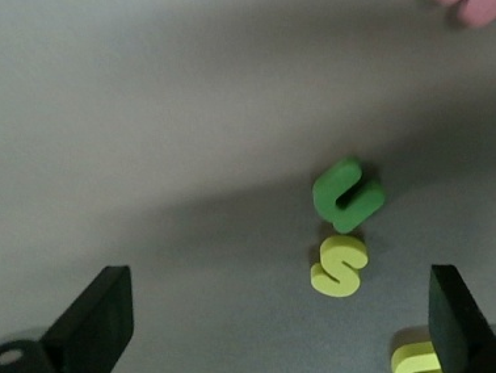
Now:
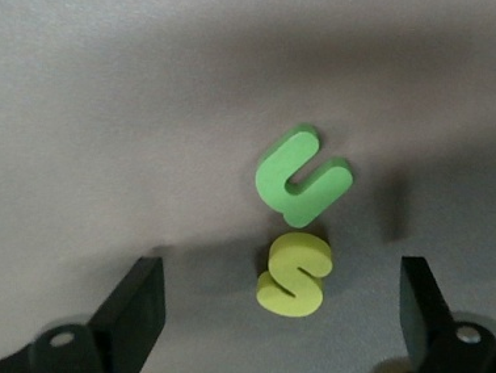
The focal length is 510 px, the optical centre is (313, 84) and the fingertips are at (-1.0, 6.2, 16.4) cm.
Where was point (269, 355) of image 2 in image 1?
[316, 324]
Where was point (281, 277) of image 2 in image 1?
[329, 268]
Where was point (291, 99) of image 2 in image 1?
[341, 140]
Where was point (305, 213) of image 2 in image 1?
[348, 223]
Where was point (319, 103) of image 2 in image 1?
[362, 143]
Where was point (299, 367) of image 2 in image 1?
[338, 332]
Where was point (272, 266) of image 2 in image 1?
[323, 259]
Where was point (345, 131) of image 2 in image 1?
[382, 163]
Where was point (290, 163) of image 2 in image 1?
[339, 188]
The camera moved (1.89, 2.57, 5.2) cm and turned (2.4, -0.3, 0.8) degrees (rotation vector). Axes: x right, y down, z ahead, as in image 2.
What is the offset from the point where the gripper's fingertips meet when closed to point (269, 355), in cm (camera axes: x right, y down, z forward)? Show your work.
Same point in image 1: (316, 324)
Lens distortion: small
Corrected for the turn = (316, 324) rotated by (-2.4, 0.3, -0.8) degrees = (322, 351)
Disparity in x = 322 - 269 = 53 px
Pixels from centre = 322 - 313 = 9 px
Depth = (focal length · move right - pixels from centre · move ahead) / disparity = (510 · 1.89 - 9 · 5.2) / 53 = (963.9 - 46.8) / 53 = 917.1 / 53 = 17.3 cm
Right of the camera = (x - centre x) · depth / focal length = (269 - 313) · 17.3 / 510 = -1.5 cm
Down from the camera = (y - centre y) · depth / focal length = (355 - 84) · 17.3 / 510 = 9.2 cm
Offset = (right, down, depth) - fingertips = (-1.5, 9.2, 17.3) - (-1.0, 6.2, 16.4) = (-0.5, 3.0, 0.9) cm
Between the fingers? no
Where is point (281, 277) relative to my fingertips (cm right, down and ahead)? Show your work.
Same point in image 1: (329, 268)
Lens distortion: small
Corrected for the turn = (329, 268) rotated by (-2.4, 0.3, -0.8) degrees = (335, 292)
Disparity in x = 335 - 281 = 54 px
Pixels from centre = 335 - 313 = 22 px
Depth = (focal length · move right - pixels from centre · move ahead) / disparity = (510 · 1.89 - 22 · 5.2) / 54 = (963.9 - 114.4) / 54 = 849.5 / 54 = 15.7 cm
Right of the camera = (x - centre x) · depth / focal length = (281 - 313) · 15.7 / 510 = -1.0 cm
Down from the camera = (y - centre y) · depth / focal length = (277 - 84) · 15.7 / 510 = 5.9 cm
Offset = (right, down, depth) - fingertips = (-1.0, 5.9, 15.7) - (-1.0, 6.2, 16.4) = (0.0, -0.3, -0.7) cm
Between the fingers? yes
